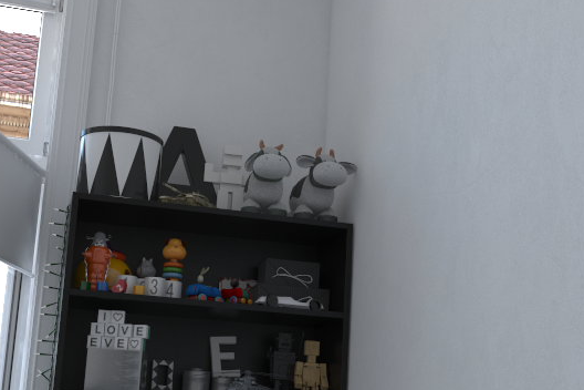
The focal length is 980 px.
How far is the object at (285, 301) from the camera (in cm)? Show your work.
Opposite edges: (254, 301), (324, 306)
Real size ≈ 23.1 cm
Apparent size = √((324 - 254)² + (306 - 301)²) = 70 px
Distance = focal length · real size / apparent size = 980 · 23.1 / 70 = 323.4 cm
